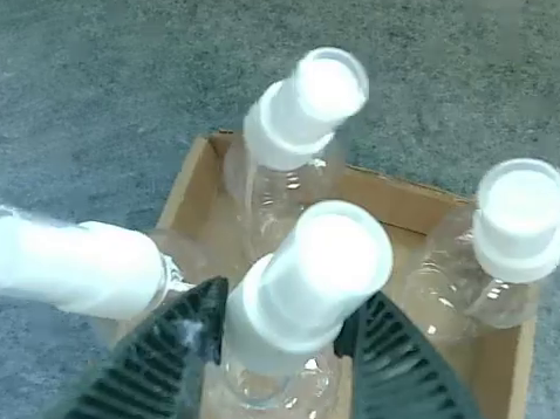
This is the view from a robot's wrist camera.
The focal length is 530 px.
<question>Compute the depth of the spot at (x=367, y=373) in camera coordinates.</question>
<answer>The depth at the spot at (x=367, y=373) is 9.3 cm.</answer>
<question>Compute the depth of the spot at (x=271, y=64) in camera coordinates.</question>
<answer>The depth at the spot at (x=271, y=64) is 29.1 cm.</answer>
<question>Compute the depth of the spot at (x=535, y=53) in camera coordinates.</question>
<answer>The depth at the spot at (x=535, y=53) is 29.6 cm.</answer>
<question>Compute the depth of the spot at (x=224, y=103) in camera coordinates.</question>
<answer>The depth at the spot at (x=224, y=103) is 28.2 cm.</answer>
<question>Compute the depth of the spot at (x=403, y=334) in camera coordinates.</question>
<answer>The depth at the spot at (x=403, y=334) is 10.0 cm.</answer>
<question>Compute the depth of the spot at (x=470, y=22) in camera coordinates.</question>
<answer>The depth at the spot at (x=470, y=22) is 30.2 cm.</answer>
